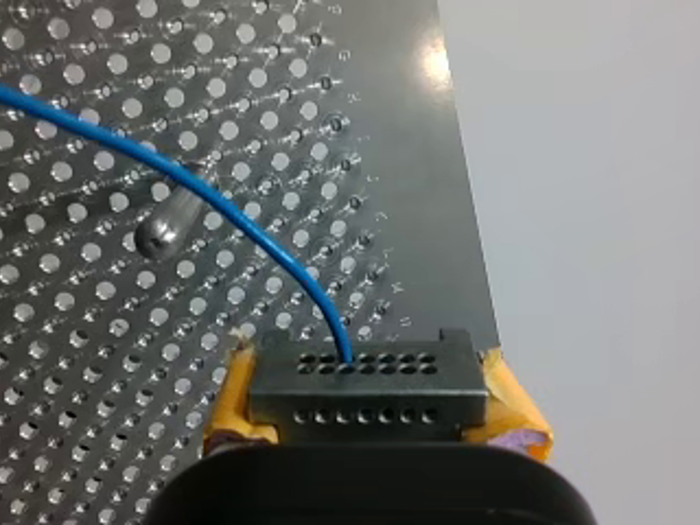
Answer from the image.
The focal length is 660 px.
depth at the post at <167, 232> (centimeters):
17
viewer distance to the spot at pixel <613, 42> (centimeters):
35
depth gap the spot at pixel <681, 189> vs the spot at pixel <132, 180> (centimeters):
6
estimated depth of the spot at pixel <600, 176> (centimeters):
36
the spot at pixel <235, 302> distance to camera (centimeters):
34
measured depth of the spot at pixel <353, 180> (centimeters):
33
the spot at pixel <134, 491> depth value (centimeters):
35
